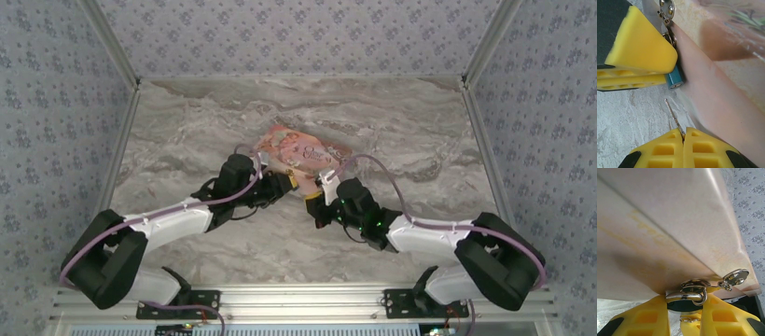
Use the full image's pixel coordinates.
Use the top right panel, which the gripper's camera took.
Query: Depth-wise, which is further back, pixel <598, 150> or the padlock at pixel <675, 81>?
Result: pixel <598, 150>
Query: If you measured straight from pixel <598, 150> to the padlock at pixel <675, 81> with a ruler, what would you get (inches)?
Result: approximately 8.3 inches
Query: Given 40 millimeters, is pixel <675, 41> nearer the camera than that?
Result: no
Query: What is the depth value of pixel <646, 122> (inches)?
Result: approximately 8.4 inches
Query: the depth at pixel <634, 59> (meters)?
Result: approximately 0.069 meters
